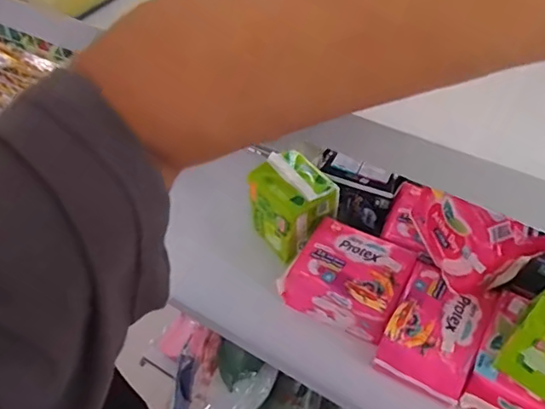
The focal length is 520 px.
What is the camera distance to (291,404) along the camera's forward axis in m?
0.79

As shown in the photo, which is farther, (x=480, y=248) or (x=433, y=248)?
(x=433, y=248)

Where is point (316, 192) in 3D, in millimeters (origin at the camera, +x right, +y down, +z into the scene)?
(54, -15, 635)

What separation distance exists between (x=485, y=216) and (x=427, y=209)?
0.07 meters

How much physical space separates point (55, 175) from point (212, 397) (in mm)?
677

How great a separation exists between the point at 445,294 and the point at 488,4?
0.46 meters

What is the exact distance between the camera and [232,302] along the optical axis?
0.96 m

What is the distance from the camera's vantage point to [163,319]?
104.0cm

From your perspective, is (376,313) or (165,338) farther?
(165,338)

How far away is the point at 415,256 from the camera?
614 mm

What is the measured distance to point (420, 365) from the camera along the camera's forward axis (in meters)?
0.54

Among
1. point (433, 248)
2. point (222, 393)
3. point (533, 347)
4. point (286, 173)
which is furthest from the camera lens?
point (222, 393)

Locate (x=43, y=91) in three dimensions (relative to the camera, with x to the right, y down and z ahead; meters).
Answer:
(-0.098, -0.048, 0.220)

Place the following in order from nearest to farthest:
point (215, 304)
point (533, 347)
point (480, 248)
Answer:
point (533, 347) < point (480, 248) < point (215, 304)

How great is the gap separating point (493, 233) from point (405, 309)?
12.2cm

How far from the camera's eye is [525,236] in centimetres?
53.9

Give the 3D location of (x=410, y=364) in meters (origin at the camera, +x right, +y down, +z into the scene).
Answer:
(0.146, 0.168, 0.543)

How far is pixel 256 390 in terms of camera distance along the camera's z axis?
0.80 m

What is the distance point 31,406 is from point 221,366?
625 millimetres

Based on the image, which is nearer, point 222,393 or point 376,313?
point 376,313

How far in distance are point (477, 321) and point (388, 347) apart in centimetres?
9.8

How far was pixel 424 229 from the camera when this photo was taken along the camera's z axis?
60.9cm

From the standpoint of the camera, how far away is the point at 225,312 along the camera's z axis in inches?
37.82
